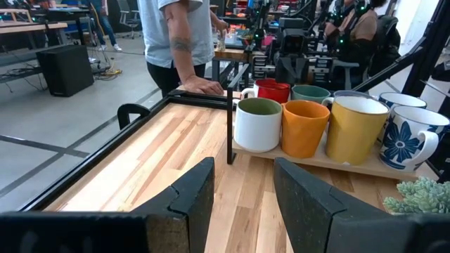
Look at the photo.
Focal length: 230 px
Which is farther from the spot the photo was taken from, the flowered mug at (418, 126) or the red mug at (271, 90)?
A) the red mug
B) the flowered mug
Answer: A) the red mug
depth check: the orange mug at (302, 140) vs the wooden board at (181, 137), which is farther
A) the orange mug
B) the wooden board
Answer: B) the wooden board
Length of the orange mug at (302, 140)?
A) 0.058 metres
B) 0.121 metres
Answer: B) 0.121 metres
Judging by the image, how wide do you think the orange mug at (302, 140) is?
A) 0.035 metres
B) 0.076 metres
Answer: B) 0.076 metres
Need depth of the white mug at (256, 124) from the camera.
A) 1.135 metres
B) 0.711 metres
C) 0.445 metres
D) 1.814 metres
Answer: C) 0.445 metres
